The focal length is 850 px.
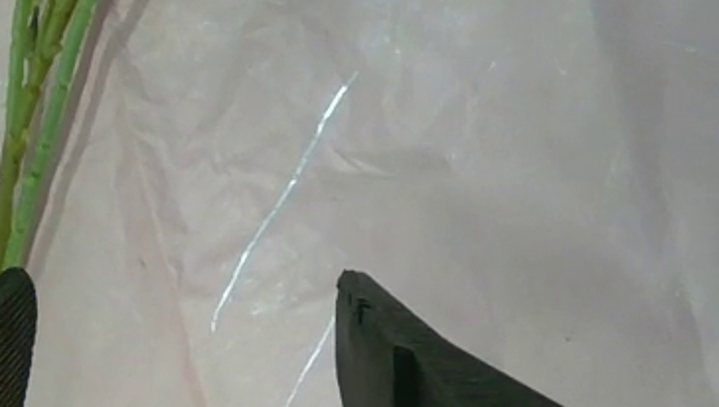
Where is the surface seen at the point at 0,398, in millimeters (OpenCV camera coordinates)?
(-53, 29, 119)

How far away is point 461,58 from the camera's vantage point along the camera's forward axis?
0.754ft

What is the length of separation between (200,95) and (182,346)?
0.087 meters

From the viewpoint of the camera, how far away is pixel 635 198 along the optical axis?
0.742 ft

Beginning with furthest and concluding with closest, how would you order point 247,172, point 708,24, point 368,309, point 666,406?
1. point 247,172
2. point 666,406
3. point 708,24
4. point 368,309

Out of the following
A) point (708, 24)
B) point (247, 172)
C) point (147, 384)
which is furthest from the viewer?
point (147, 384)

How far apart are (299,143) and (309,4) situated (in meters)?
0.040

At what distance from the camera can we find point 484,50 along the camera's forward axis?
0.746ft

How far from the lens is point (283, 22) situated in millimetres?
243

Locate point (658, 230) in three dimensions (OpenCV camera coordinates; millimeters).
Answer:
(73, 6, 227)

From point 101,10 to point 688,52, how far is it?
16.7 centimetres

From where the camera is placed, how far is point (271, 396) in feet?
0.889

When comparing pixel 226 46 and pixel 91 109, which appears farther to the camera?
pixel 91 109

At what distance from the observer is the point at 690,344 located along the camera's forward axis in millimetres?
232

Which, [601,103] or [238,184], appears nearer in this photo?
[601,103]

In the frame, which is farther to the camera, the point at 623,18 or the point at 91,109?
the point at 91,109

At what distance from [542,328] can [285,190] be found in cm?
8.1

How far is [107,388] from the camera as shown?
30.5 cm

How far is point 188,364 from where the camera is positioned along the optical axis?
0.934 ft

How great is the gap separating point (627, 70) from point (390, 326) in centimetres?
12.8

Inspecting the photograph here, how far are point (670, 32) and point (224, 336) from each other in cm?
15.6

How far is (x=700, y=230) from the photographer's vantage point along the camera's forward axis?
224mm

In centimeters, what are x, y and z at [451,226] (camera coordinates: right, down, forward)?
(2.4, 0.6, 24.3)
